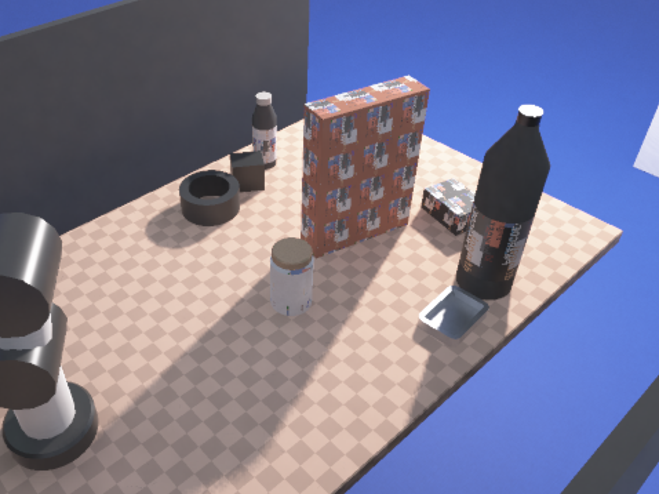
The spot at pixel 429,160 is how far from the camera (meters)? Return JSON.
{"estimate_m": 1.339}
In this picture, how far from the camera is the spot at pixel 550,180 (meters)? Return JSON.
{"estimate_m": 2.755}
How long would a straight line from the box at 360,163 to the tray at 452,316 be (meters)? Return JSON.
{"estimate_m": 0.275}
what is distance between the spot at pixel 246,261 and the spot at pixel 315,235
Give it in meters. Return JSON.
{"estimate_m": 0.126}
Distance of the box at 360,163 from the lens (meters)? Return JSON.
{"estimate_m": 1.016}
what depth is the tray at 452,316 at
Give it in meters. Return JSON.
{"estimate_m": 1.011}
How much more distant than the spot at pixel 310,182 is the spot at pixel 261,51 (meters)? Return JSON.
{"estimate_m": 0.429}
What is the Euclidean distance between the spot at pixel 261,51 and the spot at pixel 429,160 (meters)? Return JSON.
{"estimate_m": 0.461}
